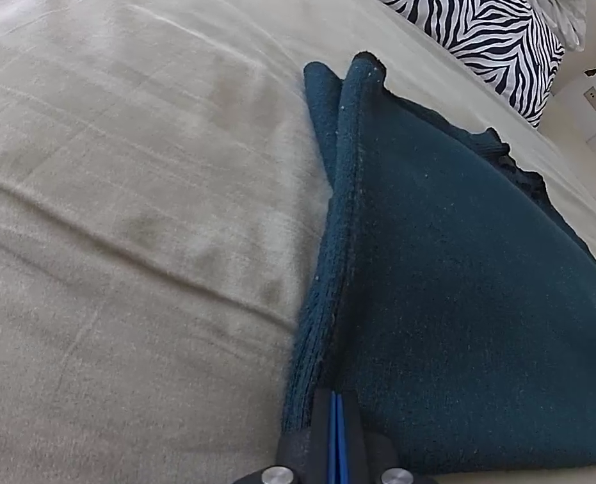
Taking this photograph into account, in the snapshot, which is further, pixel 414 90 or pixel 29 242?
pixel 414 90

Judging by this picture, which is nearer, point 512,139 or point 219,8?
point 219,8

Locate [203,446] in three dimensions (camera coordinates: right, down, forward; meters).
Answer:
(-0.027, 0.055, 0.095)

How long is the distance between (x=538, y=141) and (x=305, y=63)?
0.532m

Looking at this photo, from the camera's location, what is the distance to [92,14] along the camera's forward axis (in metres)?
0.165

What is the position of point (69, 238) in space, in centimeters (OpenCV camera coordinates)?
(-6.9, -0.3, 10.5)

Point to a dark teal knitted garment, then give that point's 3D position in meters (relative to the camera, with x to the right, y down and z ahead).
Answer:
(459, 303), at (0.078, 0.028, 0.178)

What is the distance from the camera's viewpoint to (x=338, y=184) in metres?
0.171

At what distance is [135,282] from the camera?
111 millimetres

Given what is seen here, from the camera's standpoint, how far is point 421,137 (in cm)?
25.2

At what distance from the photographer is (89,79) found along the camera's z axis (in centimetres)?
14.1

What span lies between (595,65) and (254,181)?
2.230 metres

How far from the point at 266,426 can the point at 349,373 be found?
3.7 cm

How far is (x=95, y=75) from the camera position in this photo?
14.3 centimetres

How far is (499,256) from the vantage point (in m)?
0.215

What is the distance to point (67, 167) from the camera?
0.116 metres

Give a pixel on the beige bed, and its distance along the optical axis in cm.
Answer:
(43, 174), 11.0 cm

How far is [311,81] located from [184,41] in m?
0.081

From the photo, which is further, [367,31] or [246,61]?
[367,31]
